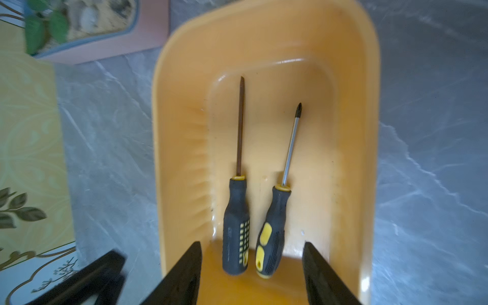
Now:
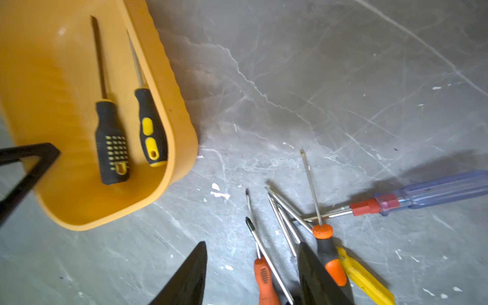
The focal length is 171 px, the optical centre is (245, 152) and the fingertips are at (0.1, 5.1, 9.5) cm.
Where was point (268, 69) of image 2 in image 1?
[464, 158]
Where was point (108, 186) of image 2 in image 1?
[229, 275]
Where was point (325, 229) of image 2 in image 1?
out of view
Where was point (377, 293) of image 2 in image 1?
out of view
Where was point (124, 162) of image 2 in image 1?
[247, 251]
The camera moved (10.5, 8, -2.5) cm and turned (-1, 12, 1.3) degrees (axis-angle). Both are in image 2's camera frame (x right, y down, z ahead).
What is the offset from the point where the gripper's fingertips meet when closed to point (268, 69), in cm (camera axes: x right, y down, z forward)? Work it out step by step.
In image 1: (464, 158)
Lens distortion: small
With the camera's turn undone = (464, 158) rotated by (1, -12, -1.3) degrees = (389, 150)
Shift in x = 389 − 268 = 121 px
Pixels from centre = 389 − 245 = 144 px
Depth = (focal length × move right − pixels from centre × move ahead) / shift = (171 × 10.5 − 144 × (-2.5)) / 121 = (1795.5 − (-360)) / 121 = 2155.5 / 121 = 17.8 cm
Right of the camera ≈ 2.5 cm
Down from the camera ≈ -8.2 cm
From the fingertips = (right, down, depth) − fingertips = (2.5, -8.2, 17.8) − (0.1, 5.1, 9.5) = (2.4, -13.3, 8.3) cm
Would the fingertips close on that exact spot? no
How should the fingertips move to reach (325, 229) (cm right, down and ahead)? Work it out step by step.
In image 1: out of view, so can't triangulate
Depth ≈ 16.3 cm
Right of the camera ≈ 7.7 cm
Down from the camera ≈ 6.8 cm
From the fingertips = (right, down, depth) − fingertips = (7.7, 6.8, 16.3) − (0.1, 5.1, 9.5) = (7.6, 1.7, 6.8) cm
Would the fingertips close on that exact spot? no
